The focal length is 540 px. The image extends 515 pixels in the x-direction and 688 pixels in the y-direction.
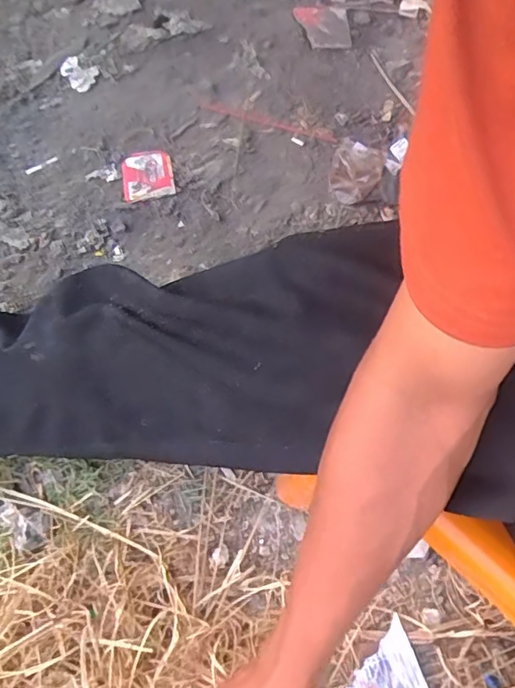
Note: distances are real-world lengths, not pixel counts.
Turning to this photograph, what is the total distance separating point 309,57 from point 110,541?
0.855 metres

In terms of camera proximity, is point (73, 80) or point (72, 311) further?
point (73, 80)

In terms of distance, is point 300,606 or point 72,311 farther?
point 72,311

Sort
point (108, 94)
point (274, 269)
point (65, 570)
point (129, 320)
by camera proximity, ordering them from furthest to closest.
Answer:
point (108, 94), point (65, 570), point (129, 320), point (274, 269)

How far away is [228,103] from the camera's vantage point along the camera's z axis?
919 millimetres

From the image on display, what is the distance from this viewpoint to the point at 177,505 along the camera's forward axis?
1.951 feet

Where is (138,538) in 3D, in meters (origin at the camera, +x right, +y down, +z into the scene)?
(-0.127, 0.207, 0.579)

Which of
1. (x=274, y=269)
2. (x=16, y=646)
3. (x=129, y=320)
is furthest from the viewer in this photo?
(x=16, y=646)

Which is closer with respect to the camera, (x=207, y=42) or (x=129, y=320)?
(x=129, y=320)

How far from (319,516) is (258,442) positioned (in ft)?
0.342

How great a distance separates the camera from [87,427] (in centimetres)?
47.9

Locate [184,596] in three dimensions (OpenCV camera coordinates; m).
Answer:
(-0.074, 0.255, 0.550)

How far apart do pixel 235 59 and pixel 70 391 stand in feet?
2.462

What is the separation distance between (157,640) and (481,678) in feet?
0.968

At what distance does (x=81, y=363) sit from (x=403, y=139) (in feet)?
2.078

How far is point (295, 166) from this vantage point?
2.794ft

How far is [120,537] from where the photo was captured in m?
0.579

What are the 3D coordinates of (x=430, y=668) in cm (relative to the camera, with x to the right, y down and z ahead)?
(15.9, 29.6, 49.9)

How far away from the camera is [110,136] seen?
0.908m

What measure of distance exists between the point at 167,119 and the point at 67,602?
2.445ft

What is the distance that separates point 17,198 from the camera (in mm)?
853

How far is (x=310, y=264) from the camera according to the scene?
0.365 m

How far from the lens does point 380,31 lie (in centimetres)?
101.1
